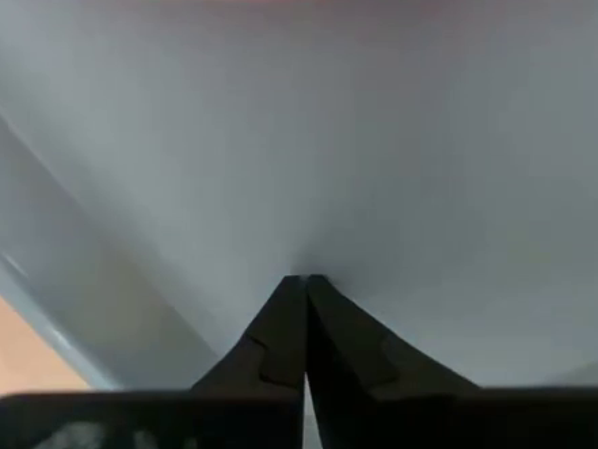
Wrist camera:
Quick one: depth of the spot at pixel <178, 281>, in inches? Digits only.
5
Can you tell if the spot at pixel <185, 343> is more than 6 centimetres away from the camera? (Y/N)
Y
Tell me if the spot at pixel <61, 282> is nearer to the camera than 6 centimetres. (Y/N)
N
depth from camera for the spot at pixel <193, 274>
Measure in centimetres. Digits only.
12
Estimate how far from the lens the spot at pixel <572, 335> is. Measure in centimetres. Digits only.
10
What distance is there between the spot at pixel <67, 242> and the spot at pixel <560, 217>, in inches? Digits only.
5
